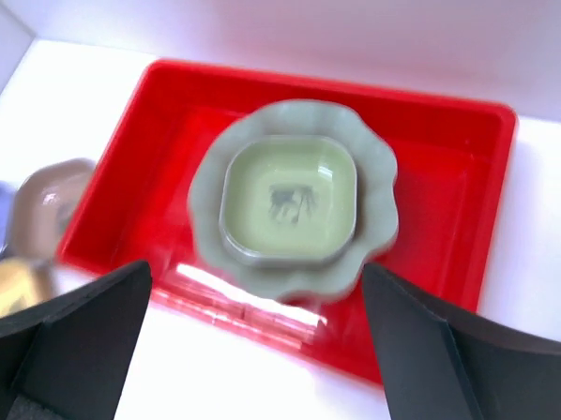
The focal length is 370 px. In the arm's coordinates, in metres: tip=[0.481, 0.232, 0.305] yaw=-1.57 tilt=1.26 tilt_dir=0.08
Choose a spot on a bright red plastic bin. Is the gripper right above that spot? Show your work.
Bright red plastic bin: at (451, 142)
Going straight down, the gripper lands at: (328, 332)
Offset right in the image ≈ 0.154 m
Offset up in the image ≈ 0.205 m
Image right, in the arm's axes = (cos(yaw), sin(yaw)) = (cos(-1.57), sin(-1.57)) = (0.001, -1.000)
Image up, in the arm's axes = (-sin(yaw), cos(yaw)) = (1.000, 0.001)
Move = offset right · image right + offset up · image up = 0.154 · (0.001, -1.000) + 0.205 · (1.000, 0.001) = (0.205, -0.154) m
Goal = tip + move = (0.481, 0.232) + (0.205, -0.154) = (0.686, 0.078) m
Length of the move = √(0.205² + (-0.154)²) = 0.256 m
Lined up (within 0.02 m)? 0.256 ≥ 0.02, so no
